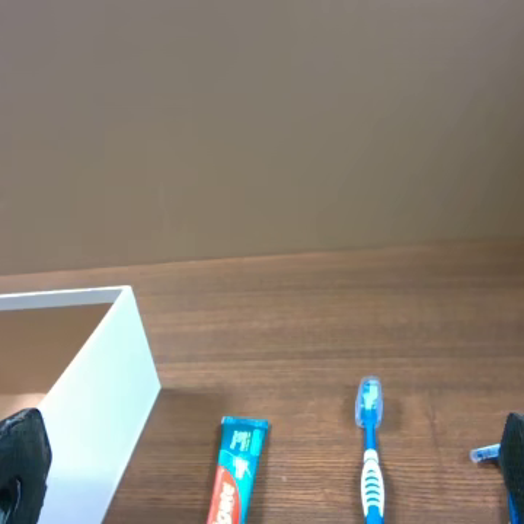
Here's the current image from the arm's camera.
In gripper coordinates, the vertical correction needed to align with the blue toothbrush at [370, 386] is 0.156 m down.
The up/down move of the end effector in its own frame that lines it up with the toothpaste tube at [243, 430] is 0.179 m down.
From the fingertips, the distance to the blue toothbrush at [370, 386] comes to 0.264 m.
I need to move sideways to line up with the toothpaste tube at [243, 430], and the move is 0.032 m to the left.
